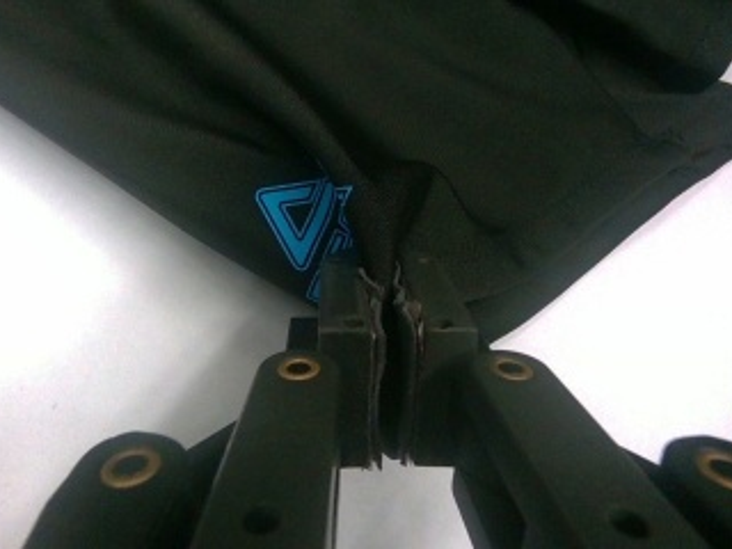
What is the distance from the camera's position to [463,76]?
16.7 cm

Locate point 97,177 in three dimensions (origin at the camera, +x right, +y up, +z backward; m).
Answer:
(-0.075, 0.027, -0.134)

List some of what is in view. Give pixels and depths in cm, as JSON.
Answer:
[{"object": "blue logo", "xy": [296, 216], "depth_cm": 11.9}, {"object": "black cloth", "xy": [483, 113], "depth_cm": 16.3}]

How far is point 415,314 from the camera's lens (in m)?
0.082

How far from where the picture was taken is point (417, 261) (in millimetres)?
100

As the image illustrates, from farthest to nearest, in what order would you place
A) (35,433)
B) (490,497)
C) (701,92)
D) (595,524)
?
(701,92), (35,433), (490,497), (595,524)

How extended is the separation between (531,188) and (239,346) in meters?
0.096

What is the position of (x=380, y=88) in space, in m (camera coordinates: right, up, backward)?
(0.005, 0.059, -0.158)

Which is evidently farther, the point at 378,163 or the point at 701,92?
the point at 701,92

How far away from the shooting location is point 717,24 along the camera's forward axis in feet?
0.597

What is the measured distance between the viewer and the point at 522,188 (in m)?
0.150

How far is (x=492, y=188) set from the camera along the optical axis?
0.486 feet

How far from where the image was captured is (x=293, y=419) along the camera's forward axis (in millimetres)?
61

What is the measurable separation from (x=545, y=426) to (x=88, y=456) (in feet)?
0.182

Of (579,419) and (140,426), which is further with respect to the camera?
(140,426)

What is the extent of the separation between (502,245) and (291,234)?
0.189ft

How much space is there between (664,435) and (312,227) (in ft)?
0.362

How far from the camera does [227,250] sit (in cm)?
12.2
